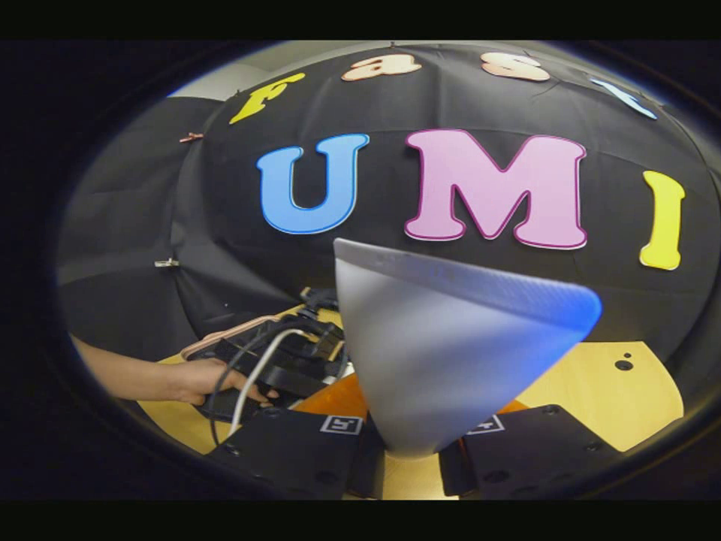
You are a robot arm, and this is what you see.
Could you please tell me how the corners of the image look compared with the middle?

Dark, with a brighter middle

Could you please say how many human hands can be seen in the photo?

There is one human hand in view.

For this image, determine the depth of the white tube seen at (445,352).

4.7 cm

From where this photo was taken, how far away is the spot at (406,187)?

46.8 cm

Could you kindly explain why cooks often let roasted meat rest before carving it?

Resting helps the meat hold on to more of its juices when it is cut.

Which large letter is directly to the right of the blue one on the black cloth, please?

The pink letter M

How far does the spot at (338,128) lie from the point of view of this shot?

49.1 cm

